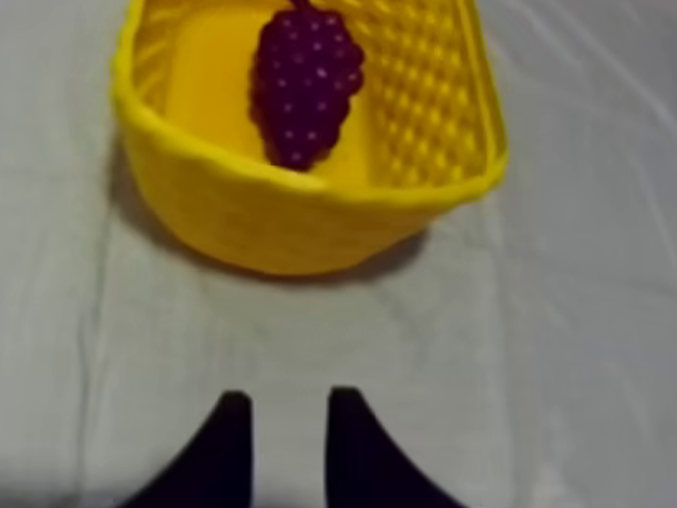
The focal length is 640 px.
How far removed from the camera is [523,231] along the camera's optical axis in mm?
405

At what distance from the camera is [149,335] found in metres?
0.30

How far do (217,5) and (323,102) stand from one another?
117mm

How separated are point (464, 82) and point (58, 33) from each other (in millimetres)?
248

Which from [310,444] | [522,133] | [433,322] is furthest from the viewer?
[522,133]

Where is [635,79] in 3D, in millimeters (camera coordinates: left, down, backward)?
(-280, -165, -538)

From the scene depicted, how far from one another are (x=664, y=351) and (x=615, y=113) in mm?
211

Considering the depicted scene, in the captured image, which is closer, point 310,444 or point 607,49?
point 310,444

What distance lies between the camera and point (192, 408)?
28.8 centimetres

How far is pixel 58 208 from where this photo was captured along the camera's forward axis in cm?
30.9

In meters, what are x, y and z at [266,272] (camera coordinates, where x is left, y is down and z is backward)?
(0.038, 0.010, -0.332)

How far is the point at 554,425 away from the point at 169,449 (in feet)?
0.71

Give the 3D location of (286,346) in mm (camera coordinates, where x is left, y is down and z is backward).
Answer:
(26, 47, -318)

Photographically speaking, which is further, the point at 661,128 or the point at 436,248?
the point at 661,128

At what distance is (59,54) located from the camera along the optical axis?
349 millimetres

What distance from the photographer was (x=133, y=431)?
275mm

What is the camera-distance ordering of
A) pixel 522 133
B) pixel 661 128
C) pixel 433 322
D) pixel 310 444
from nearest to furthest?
pixel 310 444
pixel 433 322
pixel 522 133
pixel 661 128

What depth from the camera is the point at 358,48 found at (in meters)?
0.36

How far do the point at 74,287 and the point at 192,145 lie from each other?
117mm

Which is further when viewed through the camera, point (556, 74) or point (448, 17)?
point (556, 74)

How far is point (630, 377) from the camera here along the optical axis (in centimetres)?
38.3

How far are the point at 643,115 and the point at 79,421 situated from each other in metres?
0.51

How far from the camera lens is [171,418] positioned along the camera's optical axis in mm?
283
